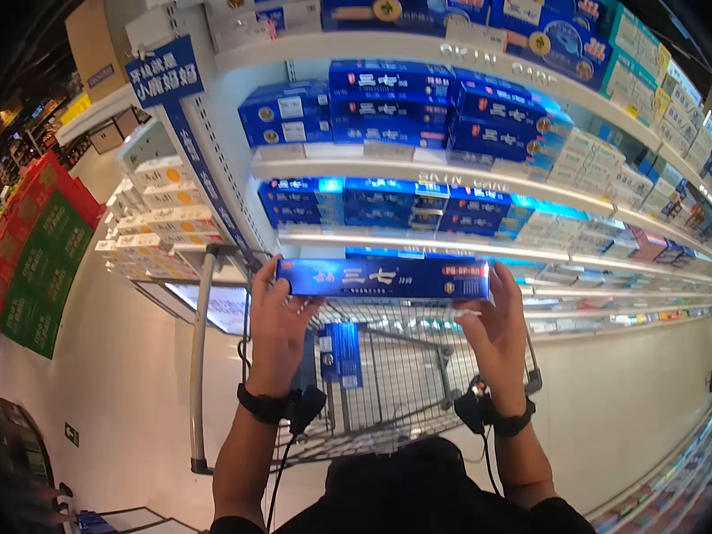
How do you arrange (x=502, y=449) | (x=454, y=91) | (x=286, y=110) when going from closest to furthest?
(x=502, y=449) → (x=454, y=91) → (x=286, y=110)

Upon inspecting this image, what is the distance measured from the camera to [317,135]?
0.510 m

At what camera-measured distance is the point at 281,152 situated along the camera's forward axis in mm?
498

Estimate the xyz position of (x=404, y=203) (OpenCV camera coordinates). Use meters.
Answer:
(0.106, -0.140, 0.588)

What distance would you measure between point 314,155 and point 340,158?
0.178 ft

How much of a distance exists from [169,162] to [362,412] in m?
0.926

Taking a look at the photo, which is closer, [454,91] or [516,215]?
[454,91]

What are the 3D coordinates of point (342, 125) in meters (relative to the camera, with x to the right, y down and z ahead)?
(-0.027, -0.278, 0.484)

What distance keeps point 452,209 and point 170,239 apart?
727 millimetres

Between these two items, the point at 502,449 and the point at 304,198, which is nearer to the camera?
the point at 502,449

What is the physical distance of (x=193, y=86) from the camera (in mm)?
274

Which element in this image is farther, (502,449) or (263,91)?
(263,91)

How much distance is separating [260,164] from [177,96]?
242 millimetres

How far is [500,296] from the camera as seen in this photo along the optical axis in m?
0.269

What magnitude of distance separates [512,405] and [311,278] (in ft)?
0.876

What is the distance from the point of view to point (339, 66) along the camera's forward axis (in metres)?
0.400

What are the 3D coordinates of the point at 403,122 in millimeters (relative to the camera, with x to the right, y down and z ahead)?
(92, -280, 471)

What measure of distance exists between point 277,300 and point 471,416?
0.278 metres

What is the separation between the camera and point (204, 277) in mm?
531

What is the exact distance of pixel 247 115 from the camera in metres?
0.460

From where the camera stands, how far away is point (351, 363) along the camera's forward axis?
2.780 ft

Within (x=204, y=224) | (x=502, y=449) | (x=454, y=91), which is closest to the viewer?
(x=502, y=449)

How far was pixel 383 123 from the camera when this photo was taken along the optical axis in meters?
0.476
